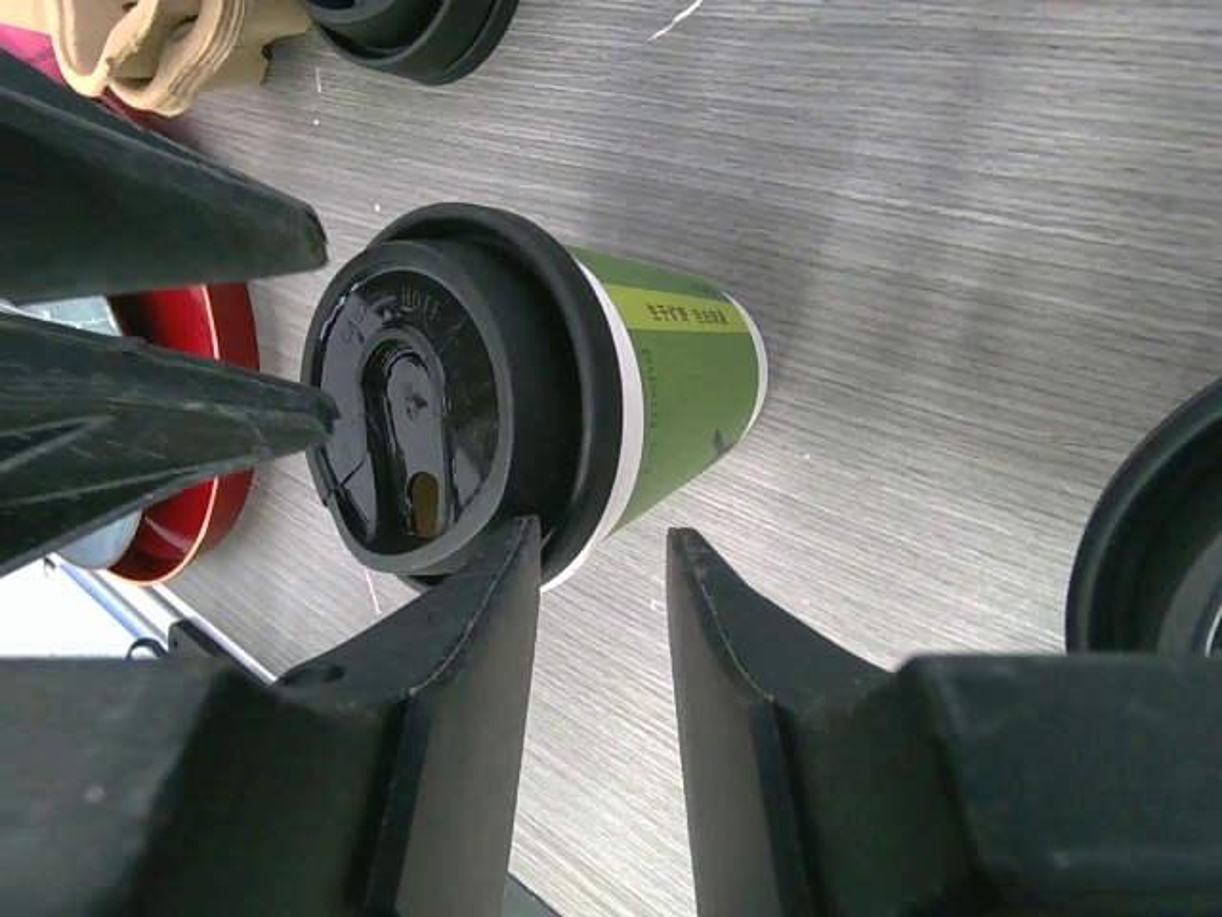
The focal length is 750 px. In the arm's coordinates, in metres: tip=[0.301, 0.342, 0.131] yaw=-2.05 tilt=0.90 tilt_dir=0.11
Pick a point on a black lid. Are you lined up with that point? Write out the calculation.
Black lid: at (440, 348)
Spot straight below the gripper: (599, 547)
Offset right in the picture ≈ -0.029 m
Offset up in the picture ≈ 0.039 m
Picture right, in the arm's axes = (cos(yaw), sin(yaw)) = (cos(-2.05), sin(-2.05)) = (-0.461, -0.887)
Picture up, in the arm's axes = (-sin(yaw), cos(yaw)) = (0.887, -0.461)
Move = offset right · picture right + offset up · picture up = -0.029 · (-0.461, -0.887) + 0.039 · (0.887, -0.461) = (0.048, 0.008) m
Target = tip + move = (0.301, 0.342) + (0.048, 0.008) = (0.349, 0.350) m
Distance to move = √(0.048² + 0.008²) = 0.049 m
Lined up (within 0.02 m)? 0.049 ≥ 0.02, so no
